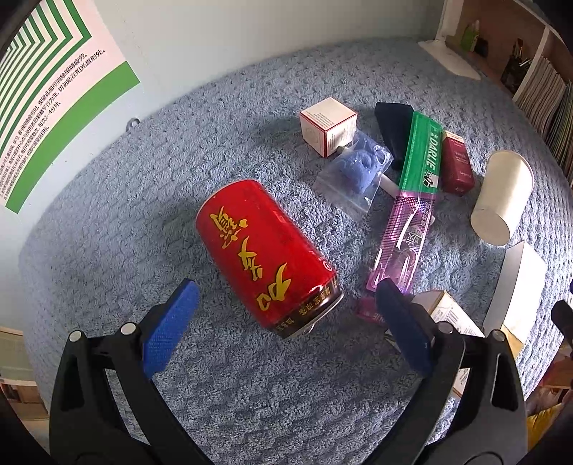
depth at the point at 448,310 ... 11 centimeters
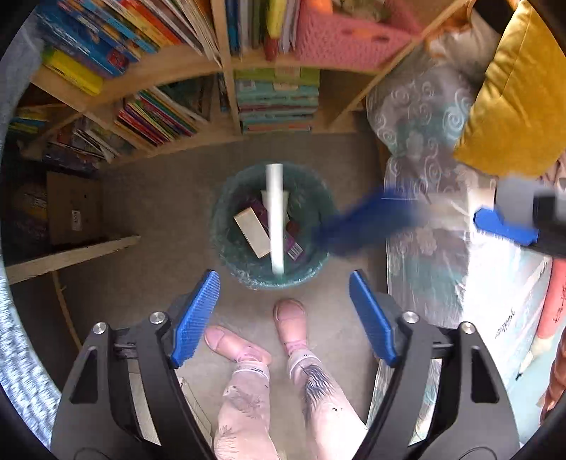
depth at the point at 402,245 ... 48 centimeters
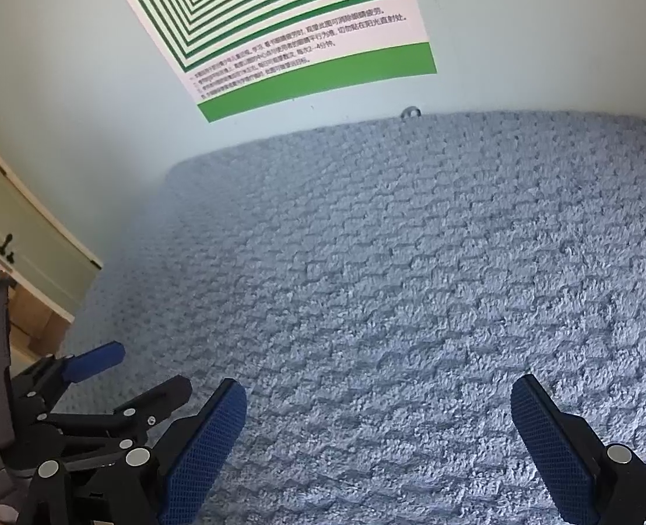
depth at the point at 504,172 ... 35 centimeters
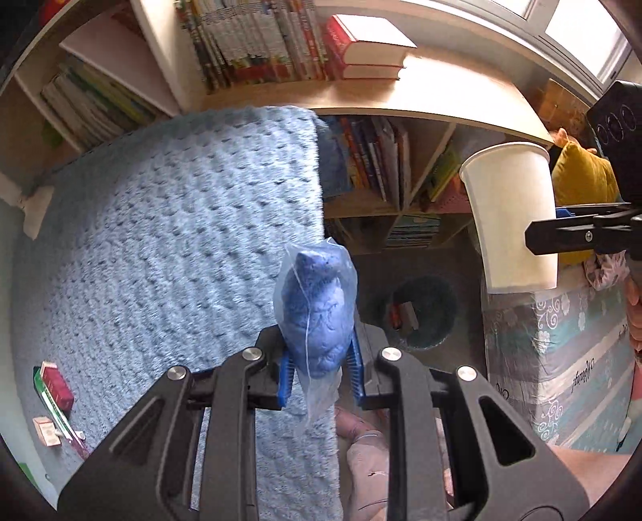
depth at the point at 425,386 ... 6 centimeters
